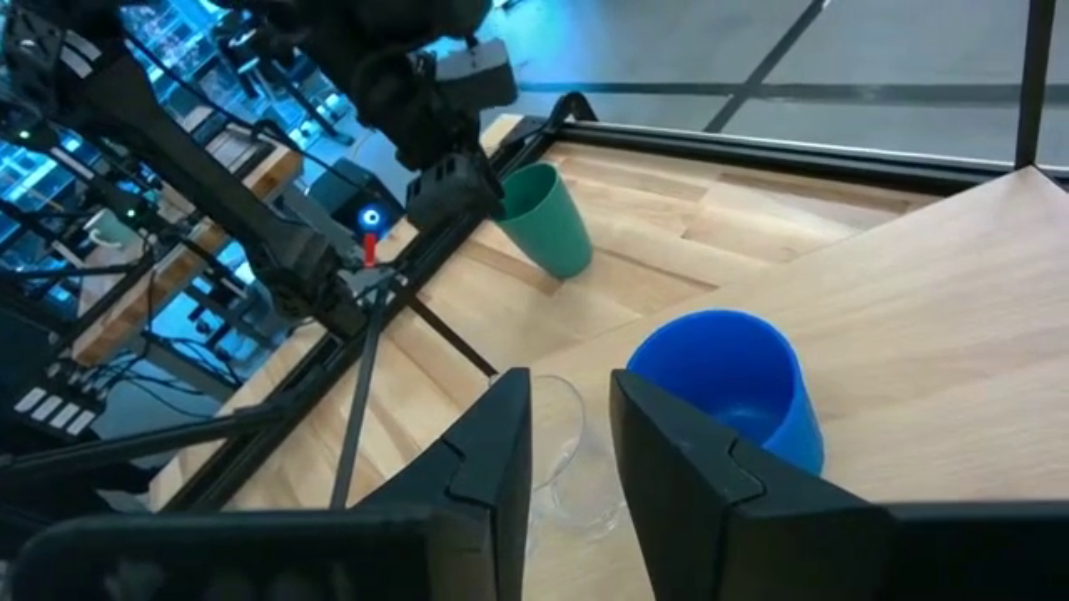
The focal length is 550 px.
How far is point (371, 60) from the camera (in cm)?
36.2
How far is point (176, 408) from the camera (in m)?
1.674
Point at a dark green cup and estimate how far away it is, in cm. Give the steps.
Pixel: (543, 226)
Edge pixels: (514, 174), (571, 276)
Size in the image = sqrt((571 - 514)^2 + (276 - 174)^2) = 117 px
True size ≈ 11.8 cm
Distance from the camera = focal length * true size / size in the image = 550 * 11.8 / 117 = 55.5 cm
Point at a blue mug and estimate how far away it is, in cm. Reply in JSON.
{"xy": [719, 358], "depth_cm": 29.4}
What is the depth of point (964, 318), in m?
0.304
